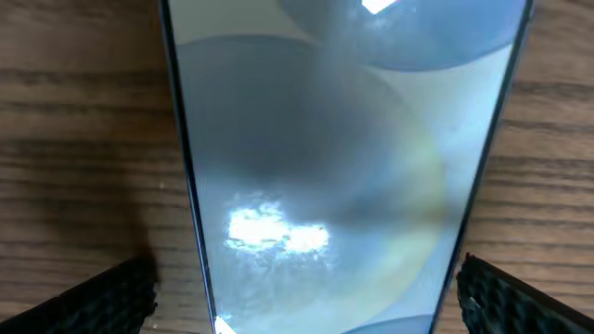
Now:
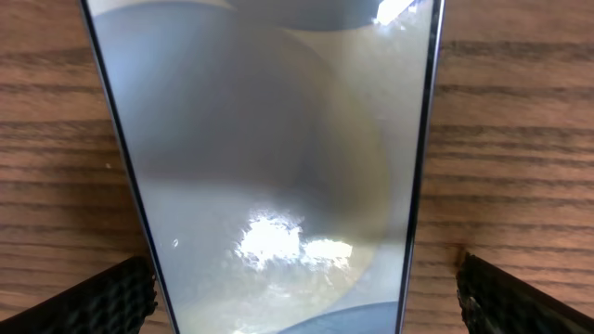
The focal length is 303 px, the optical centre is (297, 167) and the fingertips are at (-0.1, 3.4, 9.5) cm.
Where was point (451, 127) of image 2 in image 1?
[498, 157]
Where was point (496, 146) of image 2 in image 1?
[535, 175]
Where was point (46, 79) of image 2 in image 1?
[108, 100]
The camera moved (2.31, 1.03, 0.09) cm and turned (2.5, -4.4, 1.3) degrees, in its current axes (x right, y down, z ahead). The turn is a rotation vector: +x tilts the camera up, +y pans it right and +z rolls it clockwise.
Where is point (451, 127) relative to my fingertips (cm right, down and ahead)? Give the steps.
Match in image 1: (498, 157)
Lens distortion: small
With the camera's turn undone = (498, 157) rotated by (-2.5, 4.4, -1.3) degrees = (533, 165)
Disparity in x = 533 - 451 = 82 px
Pixels from centre = 533 - 297 = 236 px
Depth = (focal length * move right - pixels from centre * move ahead) / disparity = (303 * 2.31 - 236 * 0.09) / 82 = (699.93 - 21.24) / 82 = 678.69 / 82 = 8.3 cm
Right of the camera = (x - centre x) * depth / focal length = (451 - 297) * 8.3 / 303 = 4.2 cm
Down from the camera = (y - centre y) * depth / focal length = (127 - 167) * 8.3 / 303 = -1.1 cm
From the fingertips = (right, down, depth) - fingertips = (4.2, -1.1, 8.3) - (-0.1, 3.4, 9.5) = (4.3, -4.5, -1.2) cm
Between the fingers? no
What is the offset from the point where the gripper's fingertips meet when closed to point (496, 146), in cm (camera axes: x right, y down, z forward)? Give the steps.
Match in image 1: (535, 175)
Lens distortion: small
With the camera's turn undone = (535, 175) rotated by (-2.5, 4.4, -1.3) degrees = (576, 183)
Disparity in x = 576 - 496 = 80 px
Pixels from centre = 576 - 297 = 279 px
Depth = (focal length * move right - pixels from centre * move ahead) / disparity = (303 * 2.31 - 279 * 0.09) / 80 = (699.93 - 25.11) / 80 = 674.82 / 80 = 8.4 cm
Right of the camera = (x - centre x) * depth / focal length = (496 - 297) * 8.4 / 303 = 5.5 cm
Down from the camera = (y - centre y) * depth / focal length = (146 - 167) * 8.4 / 303 = -0.6 cm
From the fingertips = (right, down, depth) - fingertips = (5.5, -0.6, 8.4) - (-0.1, 3.4, 9.5) = (5.6, -4.0, -1.1) cm
Between the fingers? no
